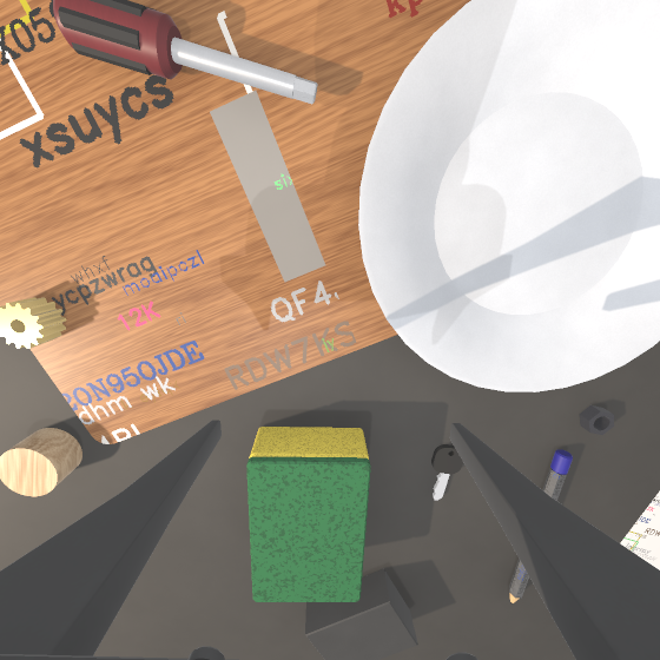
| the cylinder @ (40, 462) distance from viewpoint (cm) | 19.2 |
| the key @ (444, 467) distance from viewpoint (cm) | 22.2 |
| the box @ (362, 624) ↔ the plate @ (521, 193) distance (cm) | 30.3 |
